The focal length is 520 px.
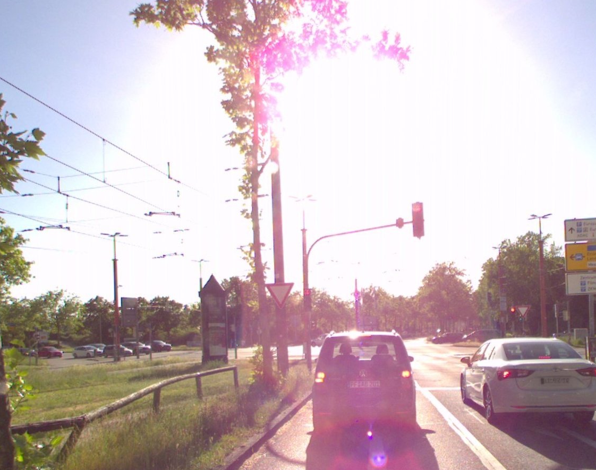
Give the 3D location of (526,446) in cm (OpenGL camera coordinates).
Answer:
(311, -280, -634)

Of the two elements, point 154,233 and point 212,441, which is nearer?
point 212,441

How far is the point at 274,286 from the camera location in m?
14.8

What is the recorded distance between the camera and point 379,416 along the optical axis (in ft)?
25.7

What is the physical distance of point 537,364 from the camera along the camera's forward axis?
754cm

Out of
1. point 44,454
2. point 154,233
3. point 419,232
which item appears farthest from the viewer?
point 154,233

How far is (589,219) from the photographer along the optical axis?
21282mm

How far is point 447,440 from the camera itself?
693 centimetres

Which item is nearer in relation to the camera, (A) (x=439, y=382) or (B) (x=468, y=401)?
(B) (x=468, y=401)

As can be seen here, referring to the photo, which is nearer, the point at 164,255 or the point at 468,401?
the point at 468,401

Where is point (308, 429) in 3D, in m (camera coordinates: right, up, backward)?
(0.17, -3.14, -8.07)

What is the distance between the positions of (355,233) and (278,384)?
7.48 metres

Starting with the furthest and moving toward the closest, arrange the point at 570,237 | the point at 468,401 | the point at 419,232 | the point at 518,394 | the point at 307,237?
the point at 307,237, the point at 570,237, the point at 419,232, the point at 468,401, the point at 518,394

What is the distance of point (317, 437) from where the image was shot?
7.42 m

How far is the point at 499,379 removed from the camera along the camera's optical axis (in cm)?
793

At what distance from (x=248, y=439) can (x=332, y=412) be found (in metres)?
1.55

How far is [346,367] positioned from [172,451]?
3370 millimetres

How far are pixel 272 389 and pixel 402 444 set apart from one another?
18.5 ft

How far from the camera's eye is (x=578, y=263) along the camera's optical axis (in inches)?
831

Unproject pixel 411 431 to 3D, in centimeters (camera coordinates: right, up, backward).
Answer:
(180, -304, -760)

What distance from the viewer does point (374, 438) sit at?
23.4 ft

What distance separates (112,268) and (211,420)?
49666 millimetres

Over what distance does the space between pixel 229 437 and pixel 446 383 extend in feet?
33.3
